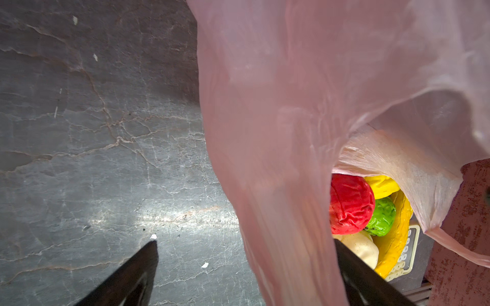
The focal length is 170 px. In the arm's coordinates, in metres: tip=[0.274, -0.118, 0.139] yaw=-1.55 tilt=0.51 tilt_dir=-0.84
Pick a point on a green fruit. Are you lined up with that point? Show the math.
Green fruit: at (378, 226)
Going straight down, the gripper lands at: (199, 181)
Offset right in the image ≈ 0.250 m
Offset up in the image ≈ -0.078 m
Image right, in the arm's axes = (cos(yaw), sin(yaw)) = (cos(-1.55), sin(-1.55)) = (0.021, -1.000)
Image up, in the arm's axes = (-sin(yaw), cos(yaw)) = (1.000, 0.021)
Move = offset right × image right + offset up × image up = 0.250 × (0.021, -1.000) + (-0.078) × (1.000, 0.021) = (-0.073, -0.252) m
Target = tip + move = (0.274, -0.118) + (-0.073, -0.252) = (0.201, -0.370) m
Length of the move = √((-0.073)² + (-0.252)²) = 0.262 m
Lined up (within 0.02 m)? 0.262 ≥ 0.02, so no
